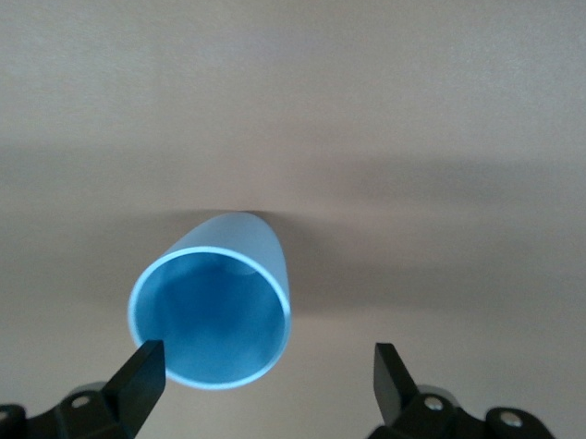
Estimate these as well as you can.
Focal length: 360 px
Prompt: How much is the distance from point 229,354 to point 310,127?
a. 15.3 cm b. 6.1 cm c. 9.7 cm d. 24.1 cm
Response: a. 15.3 cm

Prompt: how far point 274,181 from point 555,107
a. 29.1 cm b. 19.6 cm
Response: b. 19.6 cm

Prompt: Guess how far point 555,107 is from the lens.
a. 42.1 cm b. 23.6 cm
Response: b. 23.6 cm

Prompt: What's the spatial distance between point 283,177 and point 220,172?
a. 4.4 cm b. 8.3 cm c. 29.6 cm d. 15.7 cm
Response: a. 4.4 cm

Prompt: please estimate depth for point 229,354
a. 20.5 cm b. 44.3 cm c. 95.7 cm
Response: a. 20.5 cm

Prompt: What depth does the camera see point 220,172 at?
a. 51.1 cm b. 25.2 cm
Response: b. 25.2 cm

